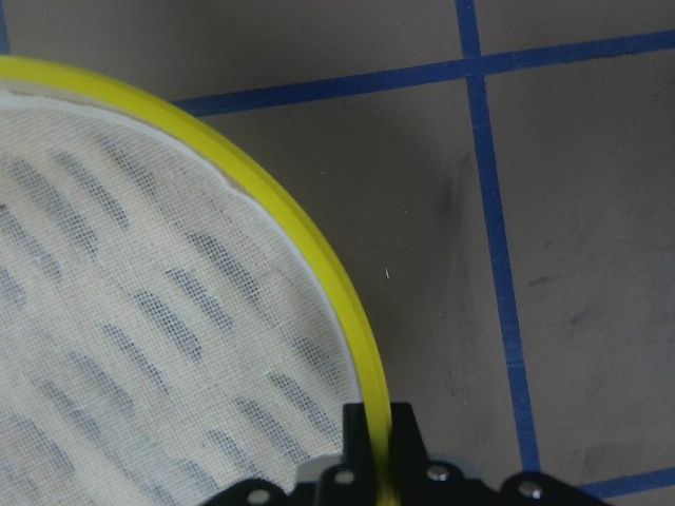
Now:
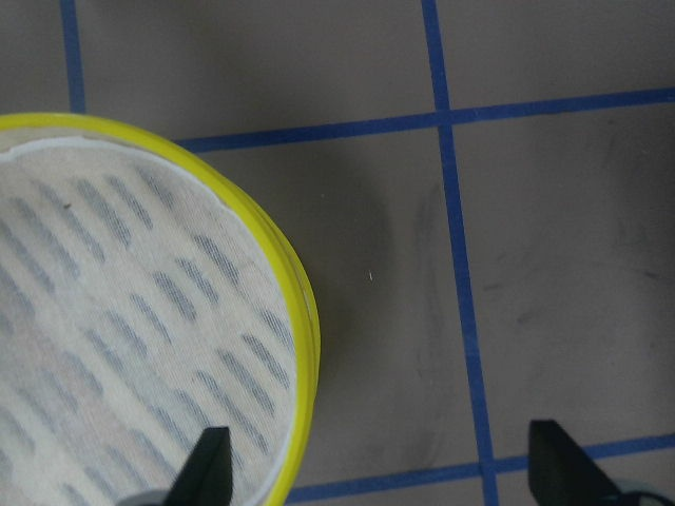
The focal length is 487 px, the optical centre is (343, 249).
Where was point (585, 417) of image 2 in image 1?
[653, 435]
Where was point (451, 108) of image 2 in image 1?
[483, 53]
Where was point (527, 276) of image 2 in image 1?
[582, 266]
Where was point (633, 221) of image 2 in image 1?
out of view
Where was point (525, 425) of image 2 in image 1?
[583, 450]
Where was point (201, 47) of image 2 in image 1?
out of view
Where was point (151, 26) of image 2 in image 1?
out of view
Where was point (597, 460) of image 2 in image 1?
[666, 487]
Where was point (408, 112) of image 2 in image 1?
[429, 61]
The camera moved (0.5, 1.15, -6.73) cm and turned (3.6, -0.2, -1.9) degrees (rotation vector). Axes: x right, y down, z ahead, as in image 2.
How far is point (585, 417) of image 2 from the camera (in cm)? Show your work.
Same point in image 1: (653, 435)
Lens distortion: small
Without the rotation = (653, 435) rotated by (-3.6, 0.2, 1.9) degrees = (657, 482)
Disparity in x = 657 − 585 = 72 px
Pixels from centre = 657 − 343 = 314 px
Depth = (focal length × move right − pixels from centre × move ahead) ÷ disparity = (487 × 0.5 − 314 × (-6.73)) ÷ 72 = (243.5 − (-2113.22)) ÷ 72 = 2356.72 ÷ 72 = 32.7 cm
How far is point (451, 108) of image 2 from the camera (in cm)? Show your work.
Same point in image 1: (483, 53)
Lens distortion: small
Without the rotation = (483, 53) rotated by (-3.6, 0.2, 1.9) degrees = (487, 92)
Disparity in x = 487 − 451 = 36 px
Pixels from centre = 487 − 343 = 144 px
Depth = (focal length × move right − pixels from centre × move ahead) ÷ disparity = (487 × 0.5 − 144 × (-6.73)) ÷ 36 = (243.5 − (-969.12)) ÷ 36 = 1212.62 ÷ 36 = 33.7 cm
